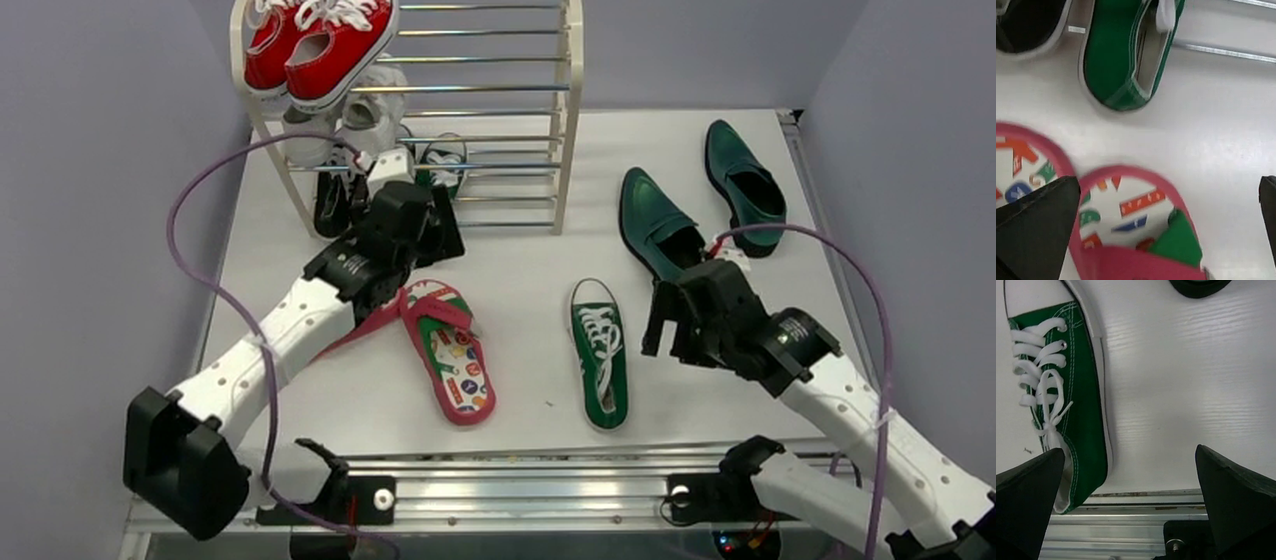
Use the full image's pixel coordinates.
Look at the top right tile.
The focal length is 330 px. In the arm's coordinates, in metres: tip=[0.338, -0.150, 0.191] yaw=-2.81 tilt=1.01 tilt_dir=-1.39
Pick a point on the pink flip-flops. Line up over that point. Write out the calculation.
Pink flip-flops: at (1149, 277)
Spot straight below the gripper: (1137, 182)
Offset right in the picture ≈ 0.005 m
Offset up in the picture ≈ -0.066 m
Picture right, in the arm's axes = (cos(yaw), sin(yaw)) = (cos(-2.81), sin(-2.81)) = (-0.946, -0.326)
Picture up, in the arm's axes = (-sin(yaw), cos(yaw)) = (0.326, -0.946)
Move = offset right · picture right + offset up · picture up = 0.005 · (-0.946, -0.326) + (-0.066) · (0.326, -0.946) = (-0.026, 0.061) m
Goal = tip + move = (0.338, -0.150) + (-0.026, 0.061) = (0.312, -0.089) m
Length of the move = √((-0.026)² + 0.061²) = 0.066 m
Lined up before moving (within 0.02 m)? 0.066 ≥ 0.02, so no
